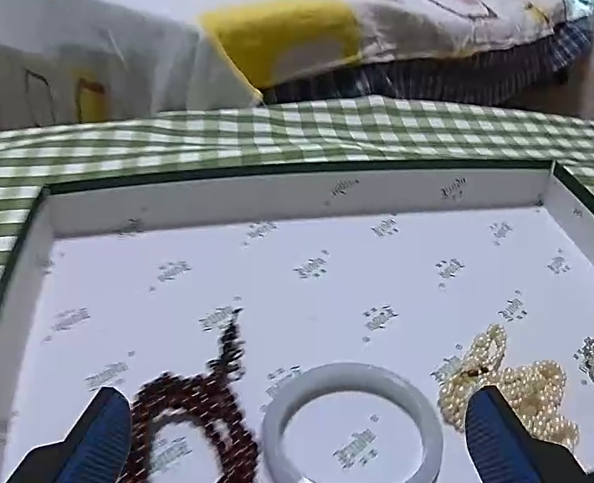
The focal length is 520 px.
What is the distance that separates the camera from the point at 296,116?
1.538 feet

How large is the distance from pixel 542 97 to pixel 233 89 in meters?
1.489

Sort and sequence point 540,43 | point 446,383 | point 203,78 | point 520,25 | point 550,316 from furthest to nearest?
point 540,43, point 520,25, point 203,78, point 550,316, point 446,383

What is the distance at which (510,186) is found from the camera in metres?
0.325

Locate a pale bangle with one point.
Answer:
[352, 443]

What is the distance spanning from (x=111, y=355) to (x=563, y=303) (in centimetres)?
23.5

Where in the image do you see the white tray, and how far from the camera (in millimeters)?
(23,299), 224 millimeters

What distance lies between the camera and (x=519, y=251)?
292 mm

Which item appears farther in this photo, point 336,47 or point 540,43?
point 540,43

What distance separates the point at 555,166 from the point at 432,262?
125mm

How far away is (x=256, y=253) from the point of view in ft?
0.917

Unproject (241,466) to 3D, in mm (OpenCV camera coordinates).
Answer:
(-20, 81, 173)

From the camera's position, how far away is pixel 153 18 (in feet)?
1.610

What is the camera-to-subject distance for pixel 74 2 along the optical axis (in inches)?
23.03

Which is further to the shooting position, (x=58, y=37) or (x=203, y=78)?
(x=58, y=37)

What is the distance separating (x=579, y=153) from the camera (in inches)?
18.59

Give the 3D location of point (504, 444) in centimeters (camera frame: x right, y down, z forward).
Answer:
(4.1, 4.0, 9.2)

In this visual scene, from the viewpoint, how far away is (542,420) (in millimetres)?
191

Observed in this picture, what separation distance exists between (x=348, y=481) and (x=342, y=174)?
17.8cm
